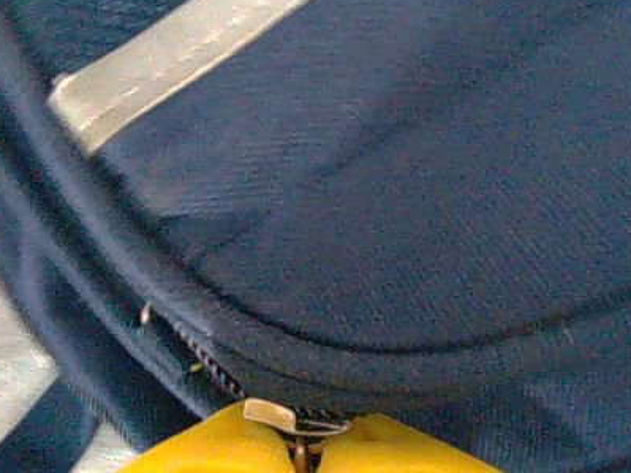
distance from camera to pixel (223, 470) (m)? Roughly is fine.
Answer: 0.07 metres.
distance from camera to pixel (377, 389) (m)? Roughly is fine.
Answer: 0.09 metres.
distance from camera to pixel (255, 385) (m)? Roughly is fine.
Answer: 0.09 metres.
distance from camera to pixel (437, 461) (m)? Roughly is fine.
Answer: 0.07 metres.
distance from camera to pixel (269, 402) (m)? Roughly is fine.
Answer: 0.09 metres.
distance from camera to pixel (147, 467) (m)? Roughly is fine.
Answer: 0.07 metres.
